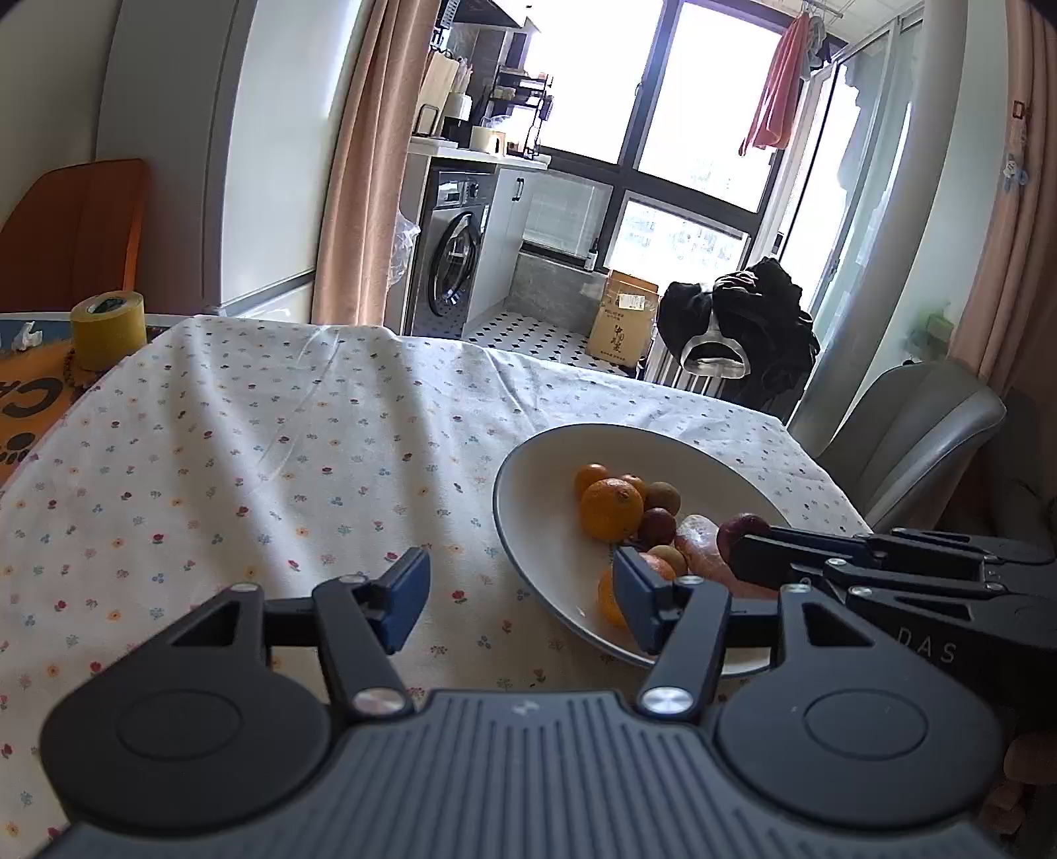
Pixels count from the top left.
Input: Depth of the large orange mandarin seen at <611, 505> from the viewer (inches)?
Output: I'd estimate 11.4 in.
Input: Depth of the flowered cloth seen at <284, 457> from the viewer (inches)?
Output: I'd estimate 11.6 in.
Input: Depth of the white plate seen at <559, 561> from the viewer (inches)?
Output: I'd estimate 10.8 in.
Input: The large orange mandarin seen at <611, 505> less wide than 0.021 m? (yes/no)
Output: No
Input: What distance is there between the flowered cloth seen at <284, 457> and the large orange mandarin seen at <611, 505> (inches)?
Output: 8.3 in or so.
